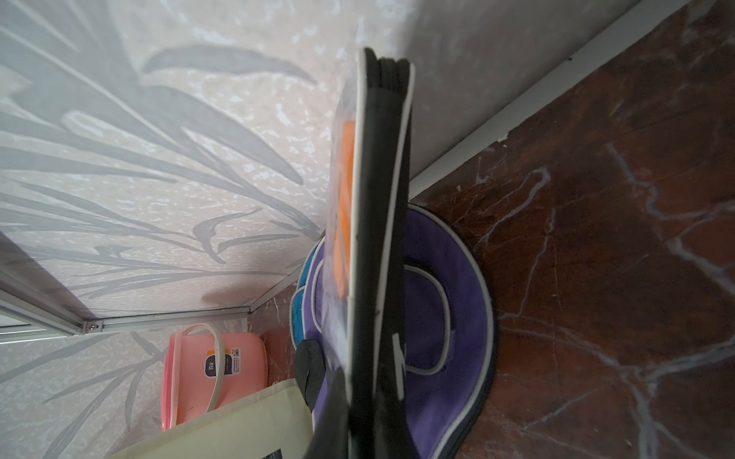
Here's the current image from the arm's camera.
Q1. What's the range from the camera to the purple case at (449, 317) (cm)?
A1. 19.2

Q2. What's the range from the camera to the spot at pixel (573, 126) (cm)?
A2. 15.2

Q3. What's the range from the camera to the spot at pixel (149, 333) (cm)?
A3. 72.5

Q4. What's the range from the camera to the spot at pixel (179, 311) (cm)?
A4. 74.1

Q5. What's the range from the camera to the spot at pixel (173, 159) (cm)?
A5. 21.3

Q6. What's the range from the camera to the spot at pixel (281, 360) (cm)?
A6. 53.4

